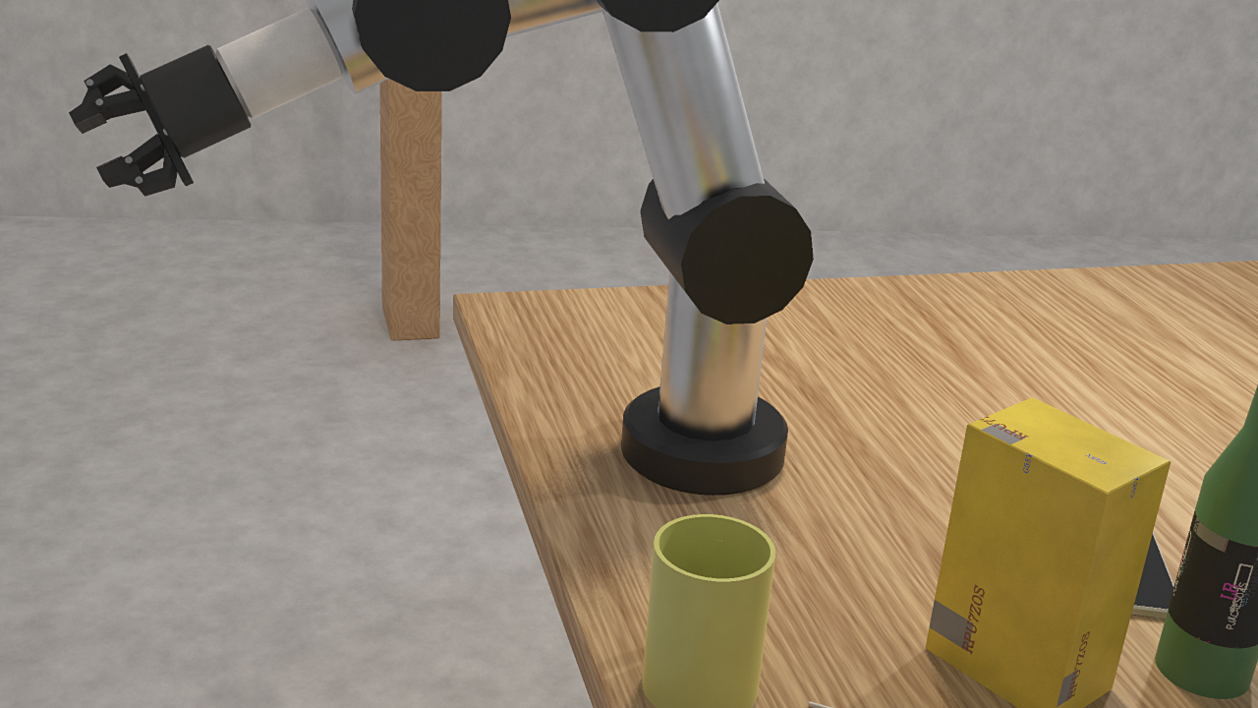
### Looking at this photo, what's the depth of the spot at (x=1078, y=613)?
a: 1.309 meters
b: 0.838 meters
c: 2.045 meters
b

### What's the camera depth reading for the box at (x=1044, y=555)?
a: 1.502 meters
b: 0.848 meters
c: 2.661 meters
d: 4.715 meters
b

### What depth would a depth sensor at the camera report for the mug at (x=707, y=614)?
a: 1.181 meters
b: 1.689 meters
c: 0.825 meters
c

